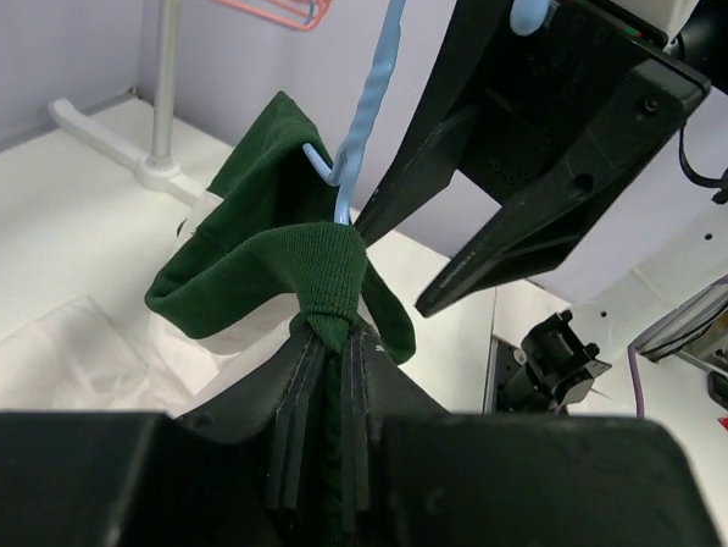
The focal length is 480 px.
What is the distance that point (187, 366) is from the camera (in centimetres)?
44.6

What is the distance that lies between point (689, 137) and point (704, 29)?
0.52 m

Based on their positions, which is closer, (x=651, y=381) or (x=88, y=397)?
(x=88, y=397)

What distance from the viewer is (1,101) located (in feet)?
1.98

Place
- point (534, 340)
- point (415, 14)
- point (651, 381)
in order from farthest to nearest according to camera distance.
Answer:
1. point (651, 381)
2. point (415, 14)
3. point (534, 340)

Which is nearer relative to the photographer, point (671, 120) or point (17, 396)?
point (671, 120)

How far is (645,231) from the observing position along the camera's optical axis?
2.464ft

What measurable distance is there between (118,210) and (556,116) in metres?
0.57

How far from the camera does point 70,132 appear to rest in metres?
0.67

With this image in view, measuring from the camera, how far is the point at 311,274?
13.8 centimetres

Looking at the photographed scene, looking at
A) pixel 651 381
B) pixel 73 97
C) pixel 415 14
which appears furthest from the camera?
pixel 651 381

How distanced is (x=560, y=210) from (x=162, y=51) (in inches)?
20.78

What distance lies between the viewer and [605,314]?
1.656 feet

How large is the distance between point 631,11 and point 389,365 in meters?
0.16

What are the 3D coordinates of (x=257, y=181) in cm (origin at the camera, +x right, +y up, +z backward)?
(-5.1, 4.4, -22.9)

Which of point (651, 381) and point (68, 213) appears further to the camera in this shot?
point (651, 381)

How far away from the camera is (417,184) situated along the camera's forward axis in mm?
217

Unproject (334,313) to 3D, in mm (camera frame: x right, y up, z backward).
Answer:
(-8, -10, -125)

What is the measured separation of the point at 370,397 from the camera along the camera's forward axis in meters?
0.09

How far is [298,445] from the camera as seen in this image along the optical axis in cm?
7.3

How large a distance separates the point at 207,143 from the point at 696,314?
85.8 centimetres

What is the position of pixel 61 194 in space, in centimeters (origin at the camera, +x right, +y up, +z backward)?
(-38.0, 9.9, -58.7)

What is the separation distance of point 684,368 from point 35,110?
1.14 metres
